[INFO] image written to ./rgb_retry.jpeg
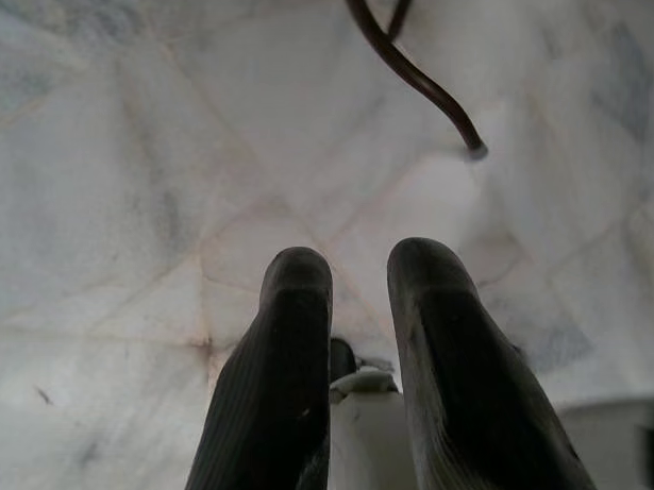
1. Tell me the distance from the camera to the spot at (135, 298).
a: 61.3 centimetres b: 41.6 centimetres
a
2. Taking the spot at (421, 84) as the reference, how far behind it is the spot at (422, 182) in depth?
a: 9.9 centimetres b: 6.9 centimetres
a
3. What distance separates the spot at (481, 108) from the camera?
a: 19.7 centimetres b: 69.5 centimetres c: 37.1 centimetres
b
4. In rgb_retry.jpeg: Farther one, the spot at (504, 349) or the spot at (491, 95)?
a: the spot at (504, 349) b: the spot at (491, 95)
b
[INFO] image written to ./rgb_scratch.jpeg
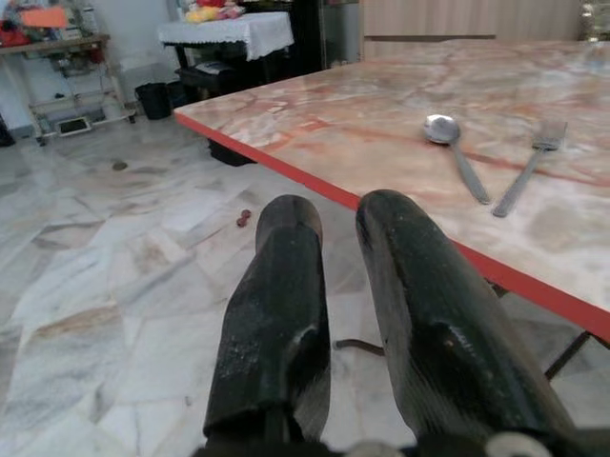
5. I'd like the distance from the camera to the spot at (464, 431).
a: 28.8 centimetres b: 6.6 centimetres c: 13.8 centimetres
b
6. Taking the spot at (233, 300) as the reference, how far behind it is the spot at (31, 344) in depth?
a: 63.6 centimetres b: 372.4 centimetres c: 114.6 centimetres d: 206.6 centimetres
c
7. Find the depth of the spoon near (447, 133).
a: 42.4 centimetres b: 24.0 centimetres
a
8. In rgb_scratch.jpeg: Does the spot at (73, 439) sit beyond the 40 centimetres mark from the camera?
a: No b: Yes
b
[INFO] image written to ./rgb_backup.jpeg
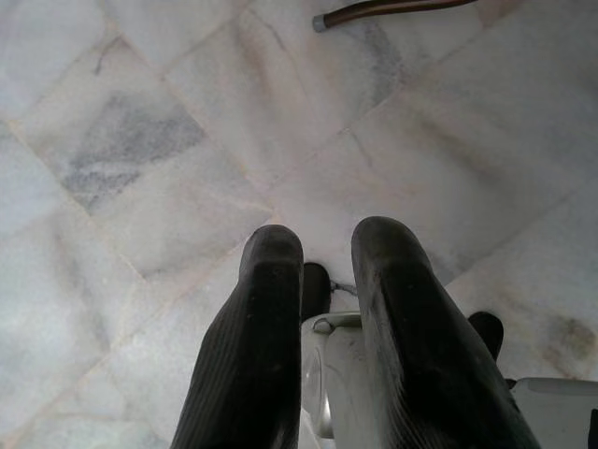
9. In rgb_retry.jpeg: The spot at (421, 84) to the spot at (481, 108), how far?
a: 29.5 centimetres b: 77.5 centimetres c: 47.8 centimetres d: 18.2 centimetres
d
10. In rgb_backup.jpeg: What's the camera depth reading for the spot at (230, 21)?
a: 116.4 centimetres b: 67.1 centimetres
b
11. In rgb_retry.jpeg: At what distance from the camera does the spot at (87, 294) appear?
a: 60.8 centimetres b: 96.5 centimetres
a
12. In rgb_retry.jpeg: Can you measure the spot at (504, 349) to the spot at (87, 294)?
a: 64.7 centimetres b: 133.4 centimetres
a
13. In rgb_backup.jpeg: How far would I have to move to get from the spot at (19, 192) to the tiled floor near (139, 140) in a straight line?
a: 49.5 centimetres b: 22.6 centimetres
b
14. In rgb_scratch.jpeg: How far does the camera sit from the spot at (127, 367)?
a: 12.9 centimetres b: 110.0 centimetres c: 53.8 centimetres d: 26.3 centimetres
b
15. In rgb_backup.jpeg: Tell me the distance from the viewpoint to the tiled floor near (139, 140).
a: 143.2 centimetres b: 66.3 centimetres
b
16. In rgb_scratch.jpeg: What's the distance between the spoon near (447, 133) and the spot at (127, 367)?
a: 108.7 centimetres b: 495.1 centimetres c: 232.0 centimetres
a
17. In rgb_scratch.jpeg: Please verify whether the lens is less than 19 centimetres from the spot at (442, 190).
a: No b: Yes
a
